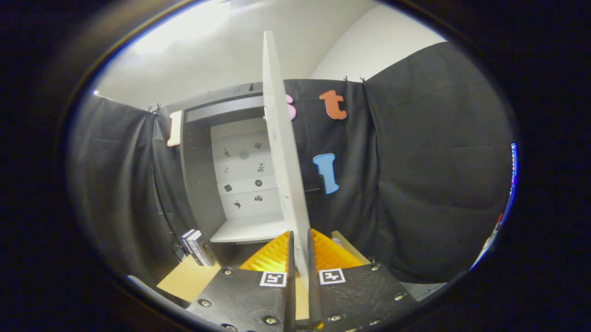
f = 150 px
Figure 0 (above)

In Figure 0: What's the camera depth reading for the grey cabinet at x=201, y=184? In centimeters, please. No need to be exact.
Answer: 54
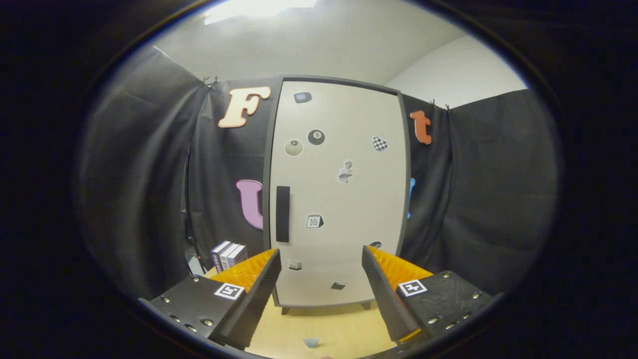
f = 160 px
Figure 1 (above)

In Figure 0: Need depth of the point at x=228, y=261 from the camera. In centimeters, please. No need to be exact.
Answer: 53
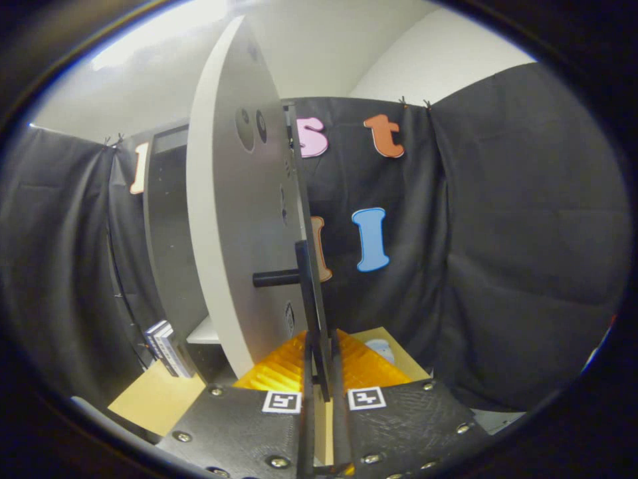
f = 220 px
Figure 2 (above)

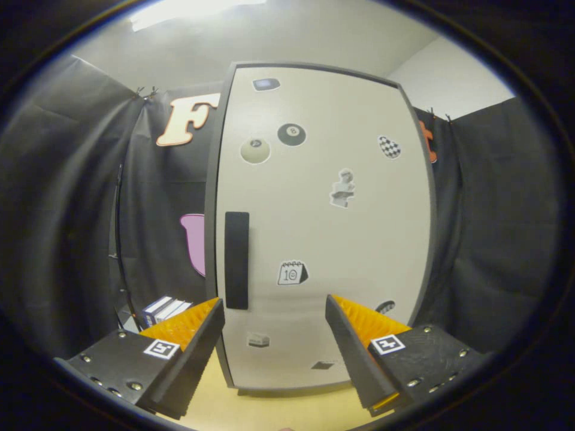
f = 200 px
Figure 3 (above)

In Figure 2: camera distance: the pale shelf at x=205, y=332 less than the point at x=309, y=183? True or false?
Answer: true
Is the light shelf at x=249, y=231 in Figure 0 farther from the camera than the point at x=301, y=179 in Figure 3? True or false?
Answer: true
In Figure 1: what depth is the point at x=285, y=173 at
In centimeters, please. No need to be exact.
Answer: 35
